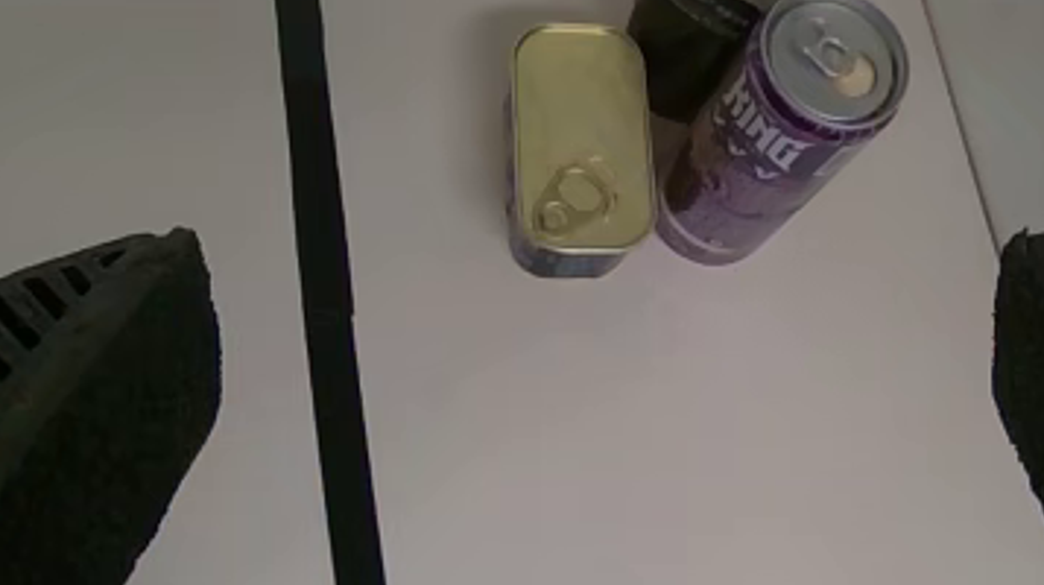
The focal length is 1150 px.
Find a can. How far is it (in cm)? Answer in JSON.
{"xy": [814, 86], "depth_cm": 38.8}
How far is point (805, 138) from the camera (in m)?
0.393
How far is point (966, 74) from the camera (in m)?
0.578
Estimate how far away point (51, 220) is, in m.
0.447
